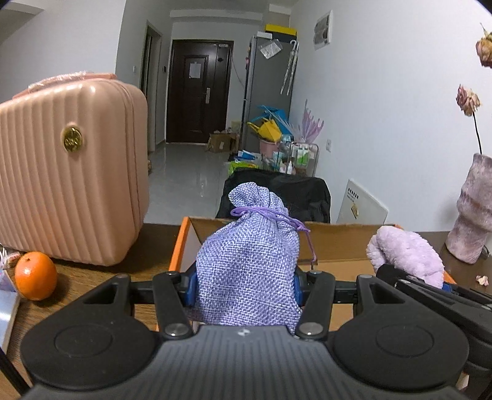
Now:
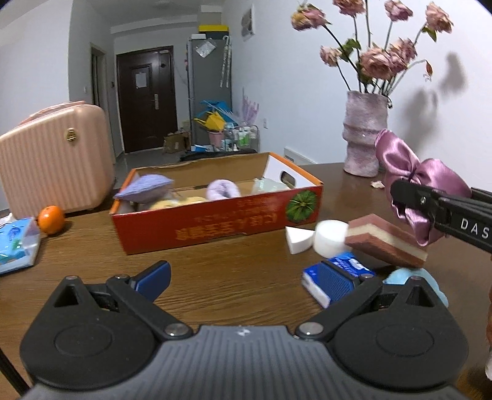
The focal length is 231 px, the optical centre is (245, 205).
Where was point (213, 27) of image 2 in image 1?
[280, 29]
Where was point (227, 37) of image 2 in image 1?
[295, 42]
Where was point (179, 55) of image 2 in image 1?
[239, 52]
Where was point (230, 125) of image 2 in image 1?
[287, 137]
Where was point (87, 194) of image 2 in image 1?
[96, 245]
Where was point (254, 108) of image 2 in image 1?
[318, 125]
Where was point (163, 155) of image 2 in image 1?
[205, 152]
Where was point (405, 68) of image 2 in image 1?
out of view
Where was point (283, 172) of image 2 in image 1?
hidden
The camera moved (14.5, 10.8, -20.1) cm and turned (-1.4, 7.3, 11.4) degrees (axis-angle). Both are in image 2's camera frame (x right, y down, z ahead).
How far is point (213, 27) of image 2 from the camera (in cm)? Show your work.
Match in image 1: (280, 29)
Lens distortion: too large to triangulate
Depth ~ 242.2 cm
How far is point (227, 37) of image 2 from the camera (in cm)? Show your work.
Match in image 1: (295, 42)
Lens distortion: too large to triangulate
Depth ~ 244.0 cm
